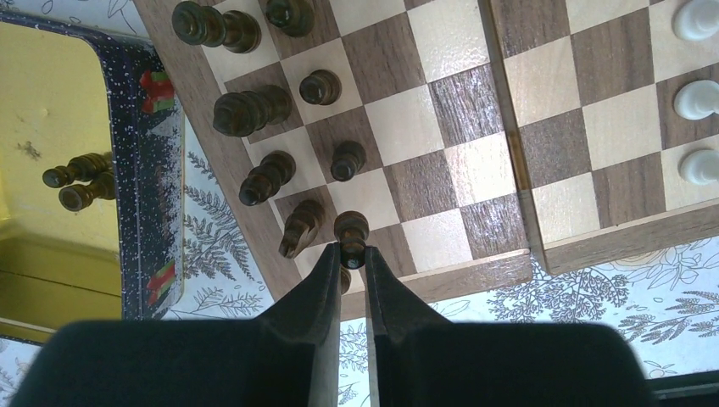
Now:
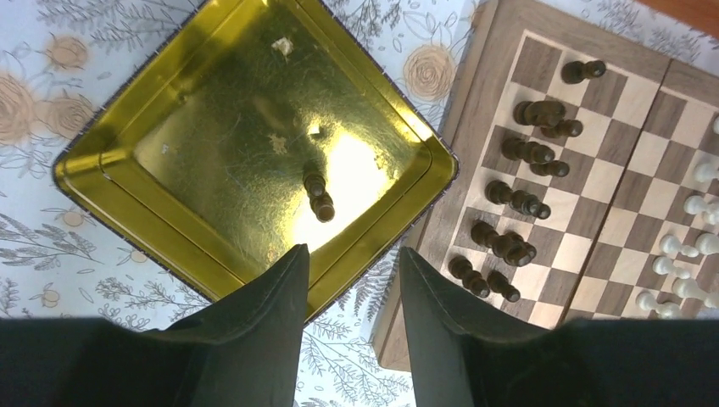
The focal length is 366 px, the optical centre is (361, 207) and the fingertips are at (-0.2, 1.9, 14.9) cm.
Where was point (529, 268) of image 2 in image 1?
[388, 106]
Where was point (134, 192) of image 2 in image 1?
out of view
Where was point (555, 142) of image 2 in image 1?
out of view
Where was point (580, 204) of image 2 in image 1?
out of view
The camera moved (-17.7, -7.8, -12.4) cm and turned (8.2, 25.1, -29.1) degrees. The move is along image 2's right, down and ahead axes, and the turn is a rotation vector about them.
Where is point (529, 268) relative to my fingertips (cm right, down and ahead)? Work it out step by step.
Same point in image 1: (388, 106)
Lens distortion: small
Corrected for the turn = (388, 106) rotated by (-8.2, -25.1, 29.1) degrees = (265, 142)
Shift in x = 265 - 529 = -264 px
Pixels from centre = 265 - 361 = -96 px
Depth = (focal length × move right - pixels from centre × move ahead) / shift = (366 × (-17.7) - (-96) × (-12.4)) / (-264) = (-6478.2 - 1190.4) / (-264) = -7668.6 / (-264) = 29.0 cm
Right of the camera ≈ 13.5 cm
Down from the camera ≈ 4.9 cm
From the fingertips = (right, down, depth) - fingertips = (13.5, 4.9, 29.0) - (-0.2, 1.9, 14.9) = (13.7, 3.0, 14.1) cm
Between the fingers? no
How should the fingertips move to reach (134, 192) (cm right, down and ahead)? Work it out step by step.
Same point in image 1: out of view, so can't triangulate
Depth by eye ≈ 24.2 cm
Right of the camera ≈ -15.2 cm
Down from the camera ≈ -1.0 cm
From the fingertips = (right, down, depth) - fingertips = (-15.2, -1.0, 24.2) - (-0.2, 1.9, 14.9) = (-15.0, -2.9, 9.3) cm
Between the fingers? no
